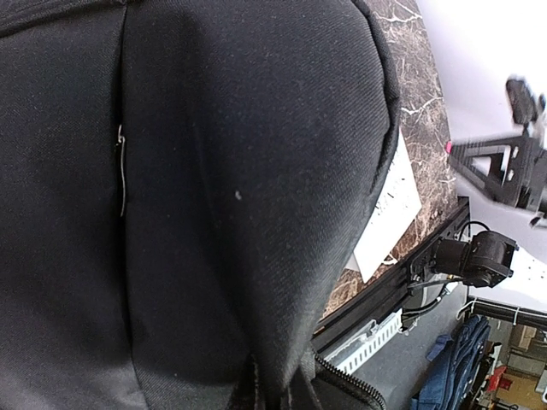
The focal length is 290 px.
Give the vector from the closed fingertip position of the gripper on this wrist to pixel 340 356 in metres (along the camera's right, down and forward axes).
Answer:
(0.099, 0.150, 0.262)

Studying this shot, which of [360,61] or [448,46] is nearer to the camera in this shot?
[360,61]

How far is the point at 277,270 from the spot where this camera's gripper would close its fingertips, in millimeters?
43

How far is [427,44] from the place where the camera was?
0.46 metres

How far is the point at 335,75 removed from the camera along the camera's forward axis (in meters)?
0.08

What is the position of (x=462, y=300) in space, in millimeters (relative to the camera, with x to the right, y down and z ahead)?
(505, 241, 609)

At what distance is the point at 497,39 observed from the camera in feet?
1.31

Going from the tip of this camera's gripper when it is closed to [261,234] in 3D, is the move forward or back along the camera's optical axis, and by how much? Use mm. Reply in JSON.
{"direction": "back", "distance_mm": 19}

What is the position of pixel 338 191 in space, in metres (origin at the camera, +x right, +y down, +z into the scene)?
(0.019, -0.004, 0.076)

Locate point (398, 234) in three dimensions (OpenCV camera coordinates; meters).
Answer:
(0.162, 0.034, 0.332)

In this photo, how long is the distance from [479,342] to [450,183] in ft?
1.62

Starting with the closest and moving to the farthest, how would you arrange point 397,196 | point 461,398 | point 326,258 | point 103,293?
point 326,258
point 103,293
point 397,196
point 461,398

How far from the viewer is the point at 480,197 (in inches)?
21.89

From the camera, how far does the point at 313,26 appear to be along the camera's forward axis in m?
0.08

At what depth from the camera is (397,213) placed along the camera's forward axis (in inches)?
12.93

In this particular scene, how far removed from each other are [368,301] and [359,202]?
350mm

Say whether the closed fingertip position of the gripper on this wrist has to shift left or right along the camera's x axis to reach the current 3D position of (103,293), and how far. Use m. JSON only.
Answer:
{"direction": "left", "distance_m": 0.100}

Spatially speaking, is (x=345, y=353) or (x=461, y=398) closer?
(x=345, y=353)

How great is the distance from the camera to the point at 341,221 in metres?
0.08

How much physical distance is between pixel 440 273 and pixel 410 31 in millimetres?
455

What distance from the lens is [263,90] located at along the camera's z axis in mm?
76

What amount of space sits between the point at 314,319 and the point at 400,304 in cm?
43.1

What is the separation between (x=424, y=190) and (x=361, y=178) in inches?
17.29

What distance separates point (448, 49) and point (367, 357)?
2.086 feet

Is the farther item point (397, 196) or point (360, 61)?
point (397, 196)

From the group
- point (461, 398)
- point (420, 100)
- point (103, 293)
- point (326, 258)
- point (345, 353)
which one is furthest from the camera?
point (461, 398)

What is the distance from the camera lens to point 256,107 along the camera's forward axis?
0.08 m
